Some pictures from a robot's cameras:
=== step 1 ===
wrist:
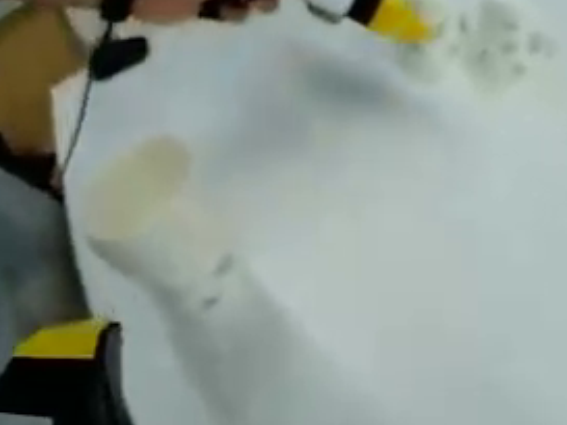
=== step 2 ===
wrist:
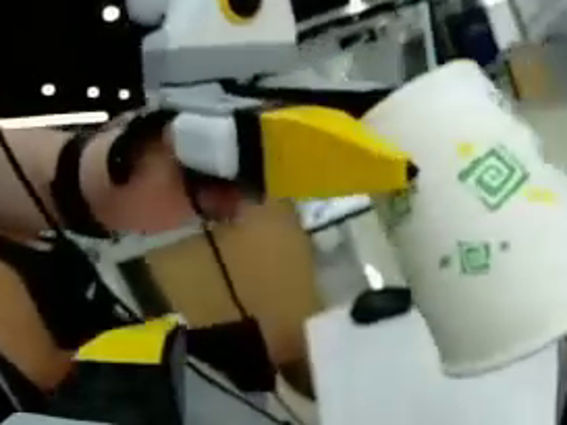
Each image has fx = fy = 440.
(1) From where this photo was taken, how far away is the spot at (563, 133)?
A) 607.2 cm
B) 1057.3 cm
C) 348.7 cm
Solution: C
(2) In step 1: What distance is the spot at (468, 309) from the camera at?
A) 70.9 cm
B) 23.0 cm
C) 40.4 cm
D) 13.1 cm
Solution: B
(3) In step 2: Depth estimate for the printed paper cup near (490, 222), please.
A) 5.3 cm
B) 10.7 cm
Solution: B
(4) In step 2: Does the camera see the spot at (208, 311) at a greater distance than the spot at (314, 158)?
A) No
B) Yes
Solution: B
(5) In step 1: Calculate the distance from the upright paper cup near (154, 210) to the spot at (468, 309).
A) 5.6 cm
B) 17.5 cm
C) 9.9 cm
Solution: B
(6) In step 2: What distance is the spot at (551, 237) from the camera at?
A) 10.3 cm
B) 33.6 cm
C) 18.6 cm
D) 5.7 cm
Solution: A
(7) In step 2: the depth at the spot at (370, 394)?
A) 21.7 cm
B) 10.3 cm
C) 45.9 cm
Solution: C
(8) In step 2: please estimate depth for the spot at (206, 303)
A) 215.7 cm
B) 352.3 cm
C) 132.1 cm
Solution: A
